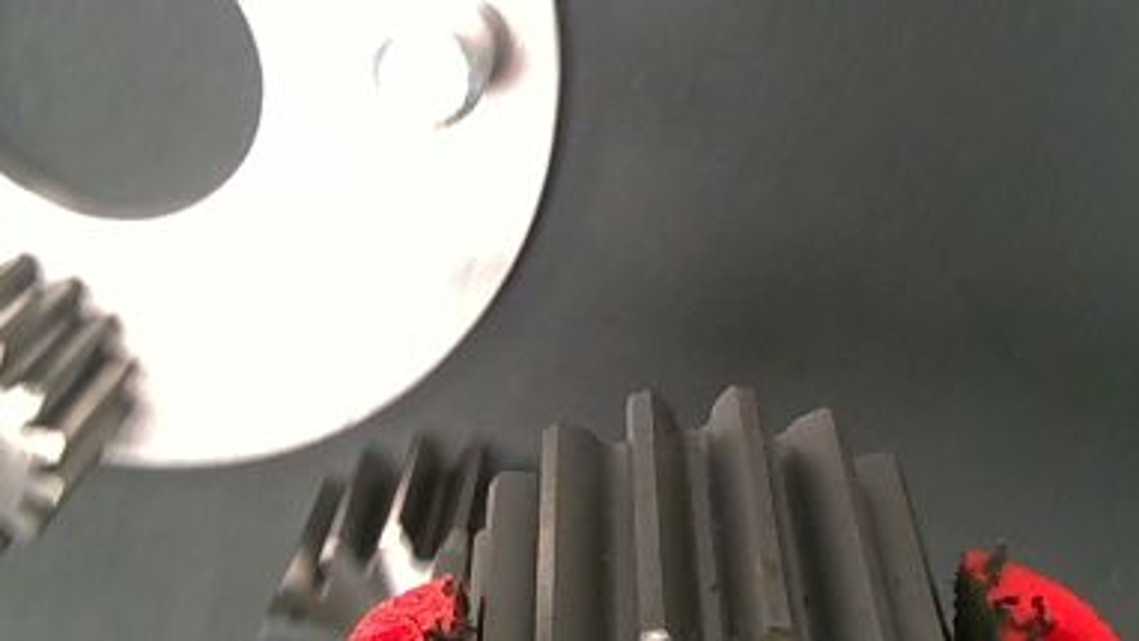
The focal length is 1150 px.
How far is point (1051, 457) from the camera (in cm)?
20.5
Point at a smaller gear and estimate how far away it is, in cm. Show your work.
Pixel: (389, 532)
Opposite edges: (266, 626), (485, 456)
Apparent size = sqrt((485 - 266)^2 + (626 - 456)^2) = 277 px
Real size ≈ 4.5 cm
Distance from the camera = focal length * real size / apparent size = 1150 * 4.5 / 277 = 18.7 cm
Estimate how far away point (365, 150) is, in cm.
17.4
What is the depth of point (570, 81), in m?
0.18
